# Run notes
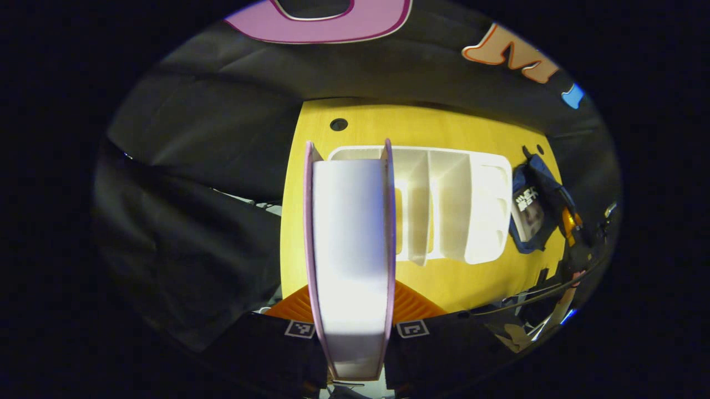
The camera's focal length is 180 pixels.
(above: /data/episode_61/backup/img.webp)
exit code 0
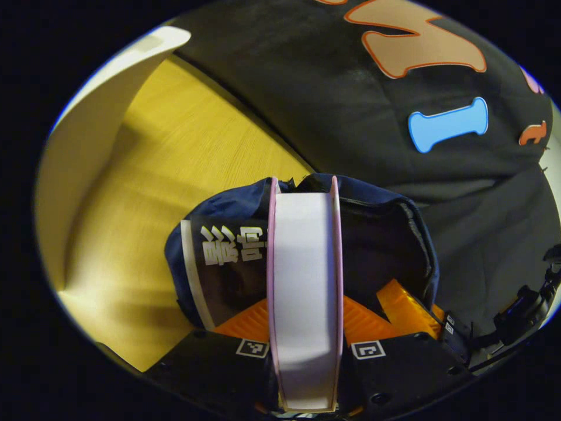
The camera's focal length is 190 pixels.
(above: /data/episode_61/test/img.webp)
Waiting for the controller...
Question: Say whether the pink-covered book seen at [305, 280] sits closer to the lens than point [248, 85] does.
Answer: Yes

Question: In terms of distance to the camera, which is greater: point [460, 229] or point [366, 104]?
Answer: point [460, 229]

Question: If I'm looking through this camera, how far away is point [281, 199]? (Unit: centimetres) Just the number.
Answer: 10.8

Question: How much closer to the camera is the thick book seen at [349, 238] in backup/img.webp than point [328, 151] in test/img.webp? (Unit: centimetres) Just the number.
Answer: 33.0

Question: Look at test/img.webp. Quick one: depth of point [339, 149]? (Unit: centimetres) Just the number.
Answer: 39.6

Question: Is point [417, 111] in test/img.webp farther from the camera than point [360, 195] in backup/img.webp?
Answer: Yes

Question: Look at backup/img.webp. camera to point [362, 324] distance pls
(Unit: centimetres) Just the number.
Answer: 7.8

